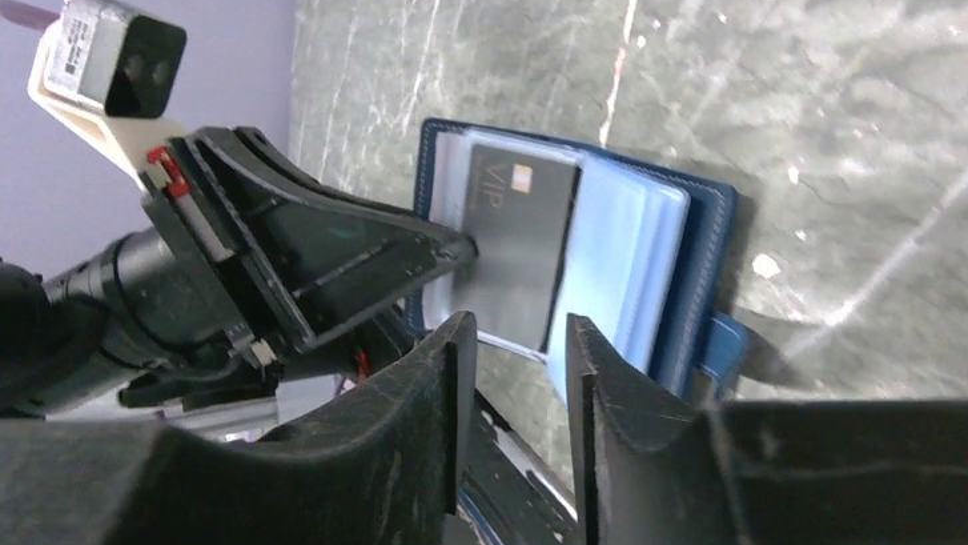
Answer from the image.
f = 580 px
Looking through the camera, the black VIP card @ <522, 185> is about 25 cm away.
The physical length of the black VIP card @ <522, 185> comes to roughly 8 cm.
